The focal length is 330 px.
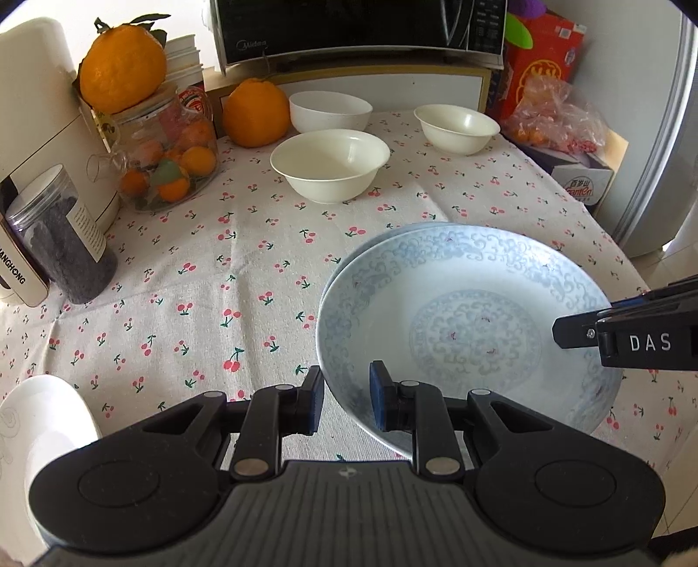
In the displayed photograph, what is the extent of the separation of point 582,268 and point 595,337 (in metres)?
0.167

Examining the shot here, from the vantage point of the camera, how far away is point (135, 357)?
20.6 cm

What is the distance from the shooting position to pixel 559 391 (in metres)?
0.149

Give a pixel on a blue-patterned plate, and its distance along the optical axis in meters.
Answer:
(471,322), 0.192 meters

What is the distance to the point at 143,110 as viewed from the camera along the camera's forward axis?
0.243 m

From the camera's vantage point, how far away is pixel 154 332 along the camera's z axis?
0.722 ft

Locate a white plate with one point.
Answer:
[39,431]

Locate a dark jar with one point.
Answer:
(60, 235)

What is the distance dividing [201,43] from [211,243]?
430mm

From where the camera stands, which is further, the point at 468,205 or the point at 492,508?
the point at 468,205

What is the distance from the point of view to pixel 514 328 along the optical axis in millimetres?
186

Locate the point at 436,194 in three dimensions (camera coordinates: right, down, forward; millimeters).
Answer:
(95, -107, 320)

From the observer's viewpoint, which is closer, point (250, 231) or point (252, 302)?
point (252, 302)

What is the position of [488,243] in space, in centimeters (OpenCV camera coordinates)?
(9.8, -3.6, 20.6)

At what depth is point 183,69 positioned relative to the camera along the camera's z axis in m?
0.306

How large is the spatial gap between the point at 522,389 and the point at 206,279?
0.245 metres

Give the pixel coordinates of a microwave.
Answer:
[361,26]

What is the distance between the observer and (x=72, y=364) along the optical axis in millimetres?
200

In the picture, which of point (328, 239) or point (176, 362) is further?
point (328, 239)

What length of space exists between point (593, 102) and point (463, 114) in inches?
22.10

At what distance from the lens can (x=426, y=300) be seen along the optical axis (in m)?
0.202

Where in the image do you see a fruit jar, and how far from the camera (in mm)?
(165, 161), 291 mm

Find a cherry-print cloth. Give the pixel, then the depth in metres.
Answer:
(196,279), 0.251 metres
